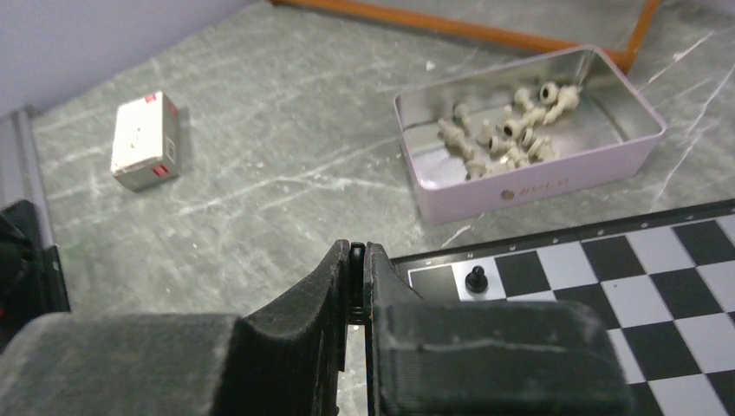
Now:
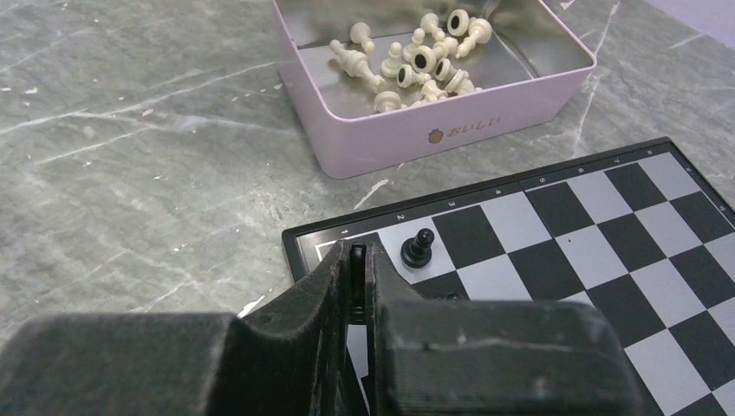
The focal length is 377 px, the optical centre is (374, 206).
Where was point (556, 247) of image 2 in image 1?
[600, 290]
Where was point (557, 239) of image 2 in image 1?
[603, 283]
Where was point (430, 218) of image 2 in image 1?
[493, 258]
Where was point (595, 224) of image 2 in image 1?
[647, 274]
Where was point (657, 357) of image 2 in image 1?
[686, 396]
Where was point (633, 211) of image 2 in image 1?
[694, 266]
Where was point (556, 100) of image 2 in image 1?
[628, 161]
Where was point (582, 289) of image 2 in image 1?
[618, 327]
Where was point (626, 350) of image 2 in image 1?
[650, 382]
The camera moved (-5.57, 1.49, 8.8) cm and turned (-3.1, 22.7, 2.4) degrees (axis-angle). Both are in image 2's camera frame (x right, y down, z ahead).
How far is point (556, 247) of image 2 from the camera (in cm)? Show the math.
In image 1: (600, 290)
Lens distortion: small
With the camera's turn undone = (600, 290) rotated by (3.1, -22.7, -2.4) degrees = (430, 254)
Shift in x = 430 - 556 = -126 px
Pixels from centre = 430 - 374 = 56 px
Depth = (focal length · move right - pixels from centre · move ahead) / shift = (377 · (-5.57) - 56 · 8.8) / (-126) = (-2099.89 - 492.8) / (-126) = -2592.69 / (-126) = 20.6 cm
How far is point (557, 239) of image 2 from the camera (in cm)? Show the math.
In image 1: (603, 283)
Lens distortion: small
With the camera's turn undone = (603, 283) rotated by (3.1, -22.7, -2.4) degrees = (432, 247)
Shift in x = 432 - 557 = -125 px
Pixels from centre = 432 - 374 = 58 px
Depth = (focal length · move right - pixels from centre · move ahead) / shift = (377 · (-5.57) - 58 · 8.8) / (-125) = (-2099.89 - 510.4) / (-125) = -2610.29 / (-125) = 20.9 cm
